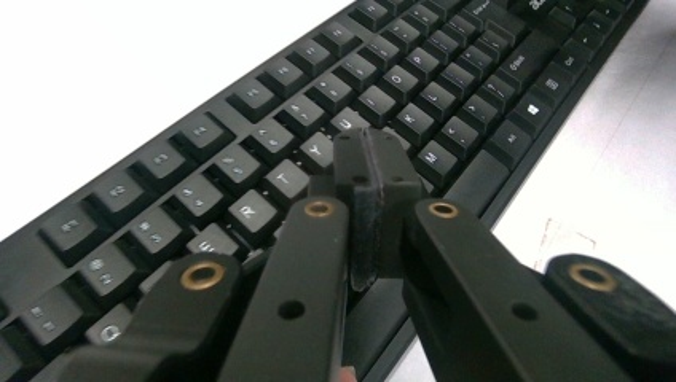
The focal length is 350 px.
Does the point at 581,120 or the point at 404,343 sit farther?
the point at 581,120

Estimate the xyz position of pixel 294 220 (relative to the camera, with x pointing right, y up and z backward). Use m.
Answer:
(-0.009, -0.007, -0.075)

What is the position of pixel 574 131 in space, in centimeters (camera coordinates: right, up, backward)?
(13.2, 3.3, -19.0)

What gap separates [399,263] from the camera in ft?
0.301

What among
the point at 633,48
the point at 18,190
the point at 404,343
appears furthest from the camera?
the point at 633,48

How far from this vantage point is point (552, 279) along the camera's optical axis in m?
0.063

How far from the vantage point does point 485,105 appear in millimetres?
164

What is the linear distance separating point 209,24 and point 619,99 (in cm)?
24.8

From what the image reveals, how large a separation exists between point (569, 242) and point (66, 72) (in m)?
0.260

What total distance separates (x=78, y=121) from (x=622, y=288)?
0.674ft

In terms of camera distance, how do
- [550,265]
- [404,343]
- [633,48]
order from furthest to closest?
[633,48]
[404,343]
[550,265]

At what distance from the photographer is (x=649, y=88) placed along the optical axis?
0.212m

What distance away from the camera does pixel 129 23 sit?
19.5 cm

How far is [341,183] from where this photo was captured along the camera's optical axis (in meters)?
0.086

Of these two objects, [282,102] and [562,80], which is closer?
[282,102]

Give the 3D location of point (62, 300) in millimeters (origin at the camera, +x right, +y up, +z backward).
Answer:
(-87, -35, -109)

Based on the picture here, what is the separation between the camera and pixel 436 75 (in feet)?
0.573

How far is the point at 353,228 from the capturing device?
0.289 feet

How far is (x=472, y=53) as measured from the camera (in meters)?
0.179

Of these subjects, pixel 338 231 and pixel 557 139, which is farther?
pixel 557 139

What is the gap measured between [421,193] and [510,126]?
100mm

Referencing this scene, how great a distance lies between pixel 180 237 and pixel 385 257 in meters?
0.075

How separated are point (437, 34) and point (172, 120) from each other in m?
0.142
